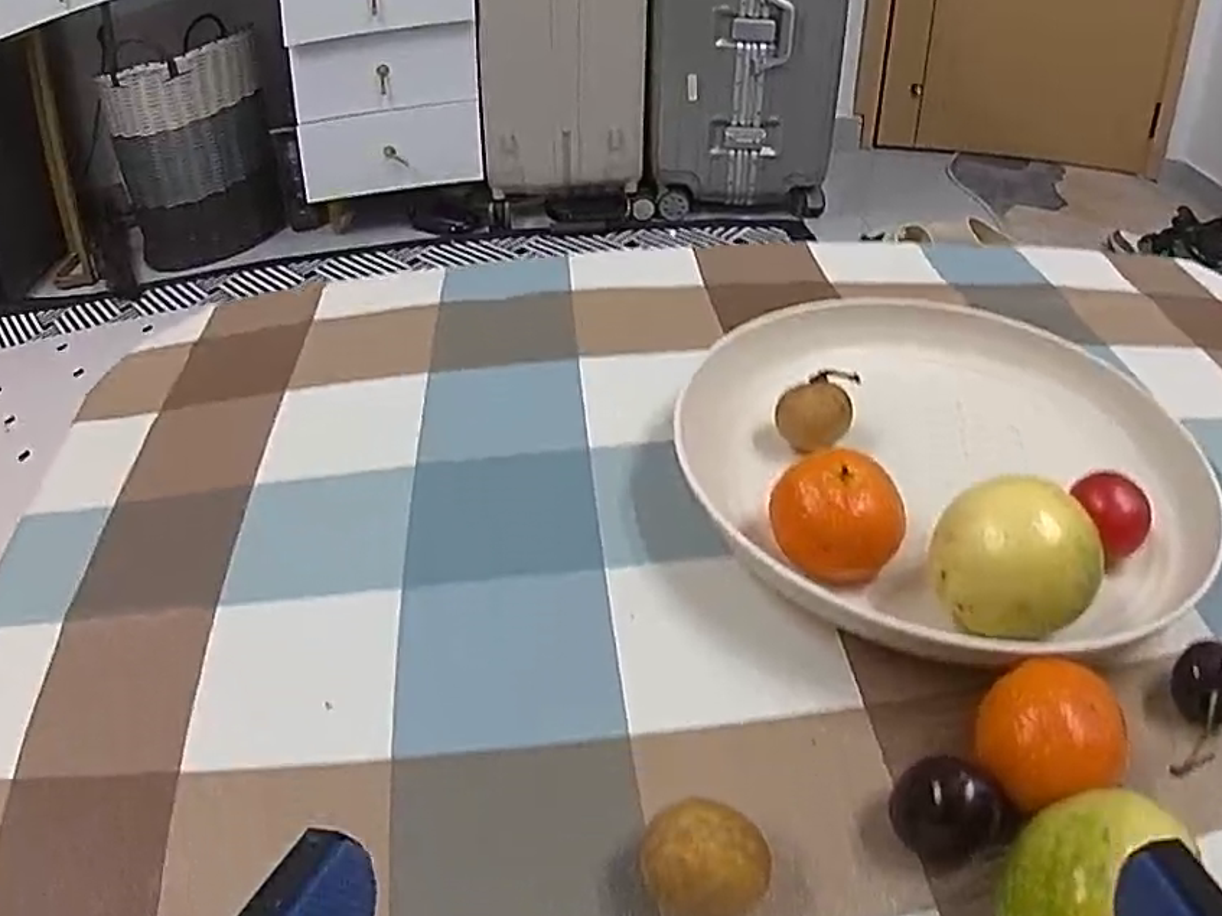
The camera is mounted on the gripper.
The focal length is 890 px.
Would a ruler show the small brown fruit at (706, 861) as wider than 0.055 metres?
No.
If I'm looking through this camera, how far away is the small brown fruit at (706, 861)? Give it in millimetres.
217 millimetres.
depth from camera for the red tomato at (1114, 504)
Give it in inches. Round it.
13 inches.
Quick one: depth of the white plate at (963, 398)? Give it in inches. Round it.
17 inches.
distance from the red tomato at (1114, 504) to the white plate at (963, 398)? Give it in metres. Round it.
0.12 metres.
